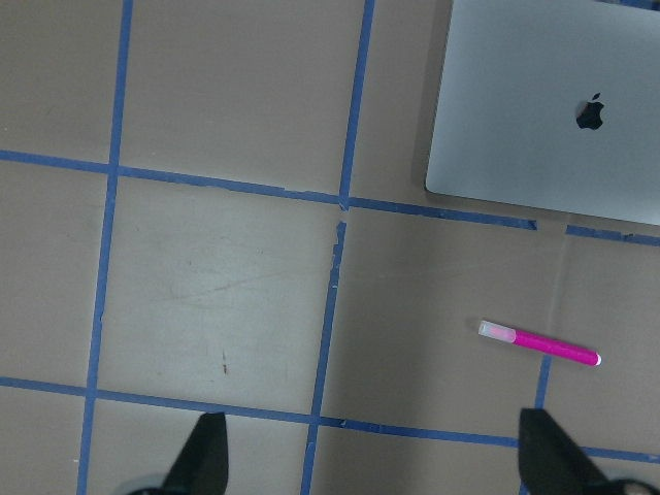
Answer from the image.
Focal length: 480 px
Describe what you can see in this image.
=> Seen from above, a pale surface is divided into squares by blue lines, with a silver laptop at the top right, a bright pink pen or marker below it, and dark gripper fingers at the bottom edge.
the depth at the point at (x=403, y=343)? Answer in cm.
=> around 51.2 cm
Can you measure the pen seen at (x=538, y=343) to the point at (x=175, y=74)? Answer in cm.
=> around 46.6 cm
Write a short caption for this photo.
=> A closed laptop and a pink pen-like object lie on a surface marked with a grid of blue tape.
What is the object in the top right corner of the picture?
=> A closed silver Apple laptop
